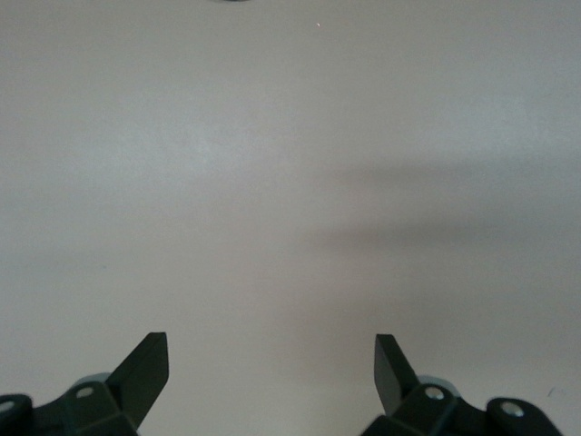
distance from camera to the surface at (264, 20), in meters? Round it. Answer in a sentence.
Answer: The z-distance from the camera to the surface at (264, 20) is 0.49 m.
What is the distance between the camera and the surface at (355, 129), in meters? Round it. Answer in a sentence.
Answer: Relative to the camera, the surface at (355, 129) sits at a depth of 0.51 m.
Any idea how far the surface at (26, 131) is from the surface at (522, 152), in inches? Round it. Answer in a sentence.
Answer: A string stretched from the surface at (26, 131) to the surface at (522, 152) would measure 29 in.
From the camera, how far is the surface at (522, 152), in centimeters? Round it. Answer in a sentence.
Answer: The surface at (522, 152) has a depth from the camera of 50 cm.
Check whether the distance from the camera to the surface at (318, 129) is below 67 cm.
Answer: yes
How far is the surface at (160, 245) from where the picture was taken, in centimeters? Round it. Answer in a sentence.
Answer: The distance between the lens and the surface at (160, 245) is 56 cm.
